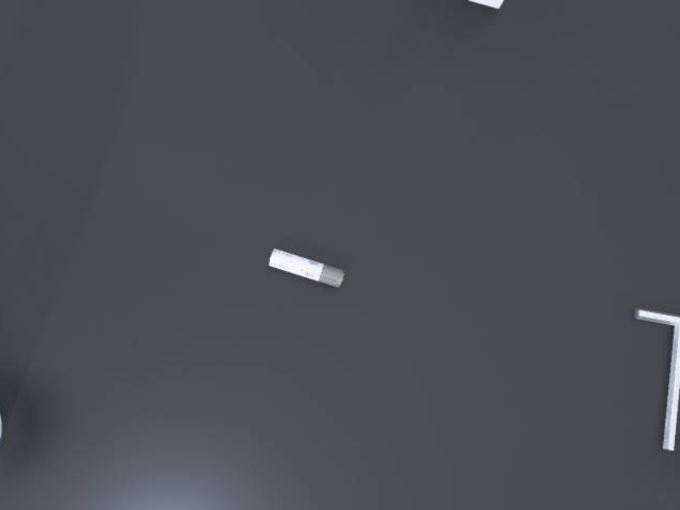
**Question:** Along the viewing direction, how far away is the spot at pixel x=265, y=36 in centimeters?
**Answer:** Approximately 51.9 centimeters.

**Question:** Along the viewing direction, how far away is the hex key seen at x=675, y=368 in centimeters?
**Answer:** Approximately 50.2 centimeters.

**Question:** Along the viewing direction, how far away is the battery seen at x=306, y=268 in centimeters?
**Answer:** Approximately 48.6 centimeters.

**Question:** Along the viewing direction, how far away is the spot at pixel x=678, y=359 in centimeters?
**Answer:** Approximately 50.2 centimeters.

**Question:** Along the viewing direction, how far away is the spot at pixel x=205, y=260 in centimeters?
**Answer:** Approximately 49.2 centimeters.

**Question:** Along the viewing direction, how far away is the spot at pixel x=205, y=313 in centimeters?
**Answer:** Approximately 48.7 centimeters.

